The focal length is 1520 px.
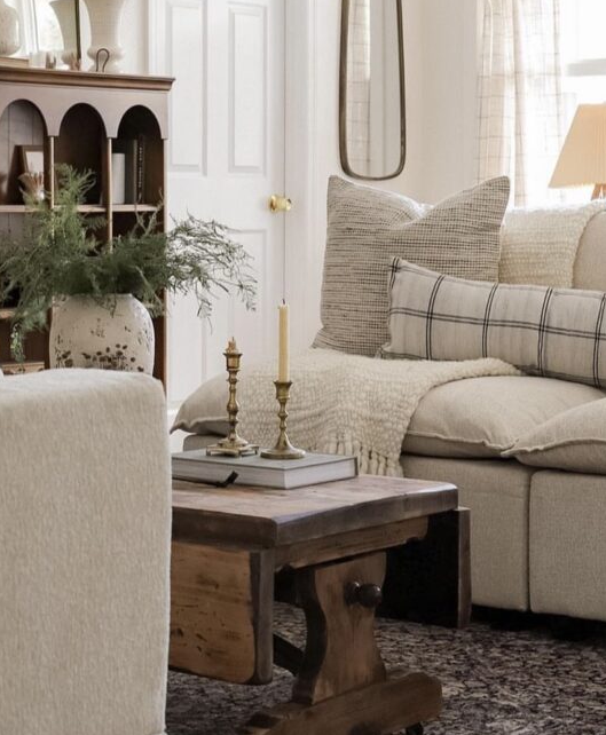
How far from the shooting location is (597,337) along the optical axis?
12.1ft

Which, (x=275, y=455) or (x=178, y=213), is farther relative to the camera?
(x=178, y=213)

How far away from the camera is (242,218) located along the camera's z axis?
19.2ft

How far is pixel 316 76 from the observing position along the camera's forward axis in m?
6.03

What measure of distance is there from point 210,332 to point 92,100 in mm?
1241

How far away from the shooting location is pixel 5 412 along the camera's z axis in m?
1.50

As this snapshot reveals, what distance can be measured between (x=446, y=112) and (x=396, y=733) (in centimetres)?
411

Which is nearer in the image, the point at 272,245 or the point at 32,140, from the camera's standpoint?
the point at 32,140

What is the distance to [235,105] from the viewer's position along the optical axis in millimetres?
5797

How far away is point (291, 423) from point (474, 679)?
85cm

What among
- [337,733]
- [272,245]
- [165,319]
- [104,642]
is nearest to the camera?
[104,642]

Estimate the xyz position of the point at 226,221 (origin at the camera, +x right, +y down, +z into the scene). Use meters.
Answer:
(-0.29, -0.56, 5.79)

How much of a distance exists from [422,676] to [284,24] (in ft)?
12.6

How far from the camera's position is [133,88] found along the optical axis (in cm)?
485

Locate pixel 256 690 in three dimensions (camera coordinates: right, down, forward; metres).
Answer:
(-0.09, 0.64, 3.04)

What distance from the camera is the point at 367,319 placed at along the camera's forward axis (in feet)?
13.5

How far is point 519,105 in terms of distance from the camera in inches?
244

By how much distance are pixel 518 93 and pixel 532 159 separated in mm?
280

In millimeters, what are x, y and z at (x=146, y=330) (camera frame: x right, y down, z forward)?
(-301, -72, 2938)

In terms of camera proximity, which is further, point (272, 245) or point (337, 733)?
point (272, 245)

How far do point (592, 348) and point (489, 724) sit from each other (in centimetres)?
122

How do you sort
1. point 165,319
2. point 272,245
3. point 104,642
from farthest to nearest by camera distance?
point 272,245
point 165,319
point 104,642

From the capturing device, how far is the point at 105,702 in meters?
1.62
